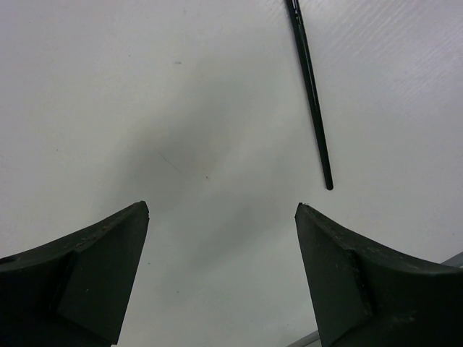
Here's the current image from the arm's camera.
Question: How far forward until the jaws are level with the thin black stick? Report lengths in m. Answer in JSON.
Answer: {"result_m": 0.11}

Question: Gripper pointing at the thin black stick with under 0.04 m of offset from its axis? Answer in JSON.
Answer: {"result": false}

